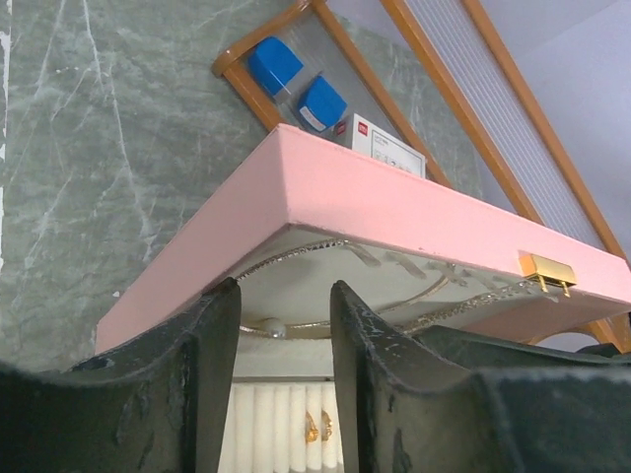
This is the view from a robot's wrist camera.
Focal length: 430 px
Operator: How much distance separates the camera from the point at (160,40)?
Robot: 36 cm.
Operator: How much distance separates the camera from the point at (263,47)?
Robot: 39 cm.
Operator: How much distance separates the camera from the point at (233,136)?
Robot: 39 cm.
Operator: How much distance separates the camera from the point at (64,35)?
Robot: 31 cm.
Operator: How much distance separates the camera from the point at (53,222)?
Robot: 28 cm.
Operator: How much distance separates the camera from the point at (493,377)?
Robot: 3 cm.
